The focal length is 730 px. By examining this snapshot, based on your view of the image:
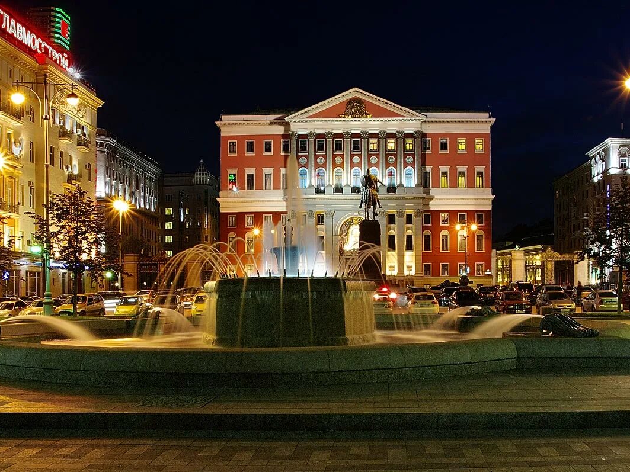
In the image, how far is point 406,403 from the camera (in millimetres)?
9414

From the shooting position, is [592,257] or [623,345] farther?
[592,257]

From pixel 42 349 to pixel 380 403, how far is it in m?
5.56

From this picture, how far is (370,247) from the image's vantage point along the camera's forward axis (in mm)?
40800

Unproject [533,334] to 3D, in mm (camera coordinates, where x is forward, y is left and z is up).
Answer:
(15610, -4601, -2075)

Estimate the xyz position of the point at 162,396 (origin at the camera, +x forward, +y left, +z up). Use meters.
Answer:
(9.98, 2.11, -2.22)

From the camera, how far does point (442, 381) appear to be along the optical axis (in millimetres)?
11300

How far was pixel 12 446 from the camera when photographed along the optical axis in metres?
8.18

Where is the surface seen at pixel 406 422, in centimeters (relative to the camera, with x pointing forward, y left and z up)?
(883, -109, -225)

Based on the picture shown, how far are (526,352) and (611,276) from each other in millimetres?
66666

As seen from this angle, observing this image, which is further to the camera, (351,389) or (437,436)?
(351,389)

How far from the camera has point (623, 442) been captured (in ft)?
27.4

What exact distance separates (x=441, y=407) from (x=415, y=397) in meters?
0.69

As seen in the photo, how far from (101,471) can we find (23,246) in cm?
5925

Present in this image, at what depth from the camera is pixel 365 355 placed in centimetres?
1094

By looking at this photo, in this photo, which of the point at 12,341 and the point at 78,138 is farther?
the point at 78,138

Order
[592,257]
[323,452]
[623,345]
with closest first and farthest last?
[323,452], [623,345], [592,257]

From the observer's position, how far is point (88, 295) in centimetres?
4399

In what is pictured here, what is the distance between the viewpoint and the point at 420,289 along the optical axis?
57107 mm

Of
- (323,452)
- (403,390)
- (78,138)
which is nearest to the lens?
(323,452)

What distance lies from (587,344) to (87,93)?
70.6m

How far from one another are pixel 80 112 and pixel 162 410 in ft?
233

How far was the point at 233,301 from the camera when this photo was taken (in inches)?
537
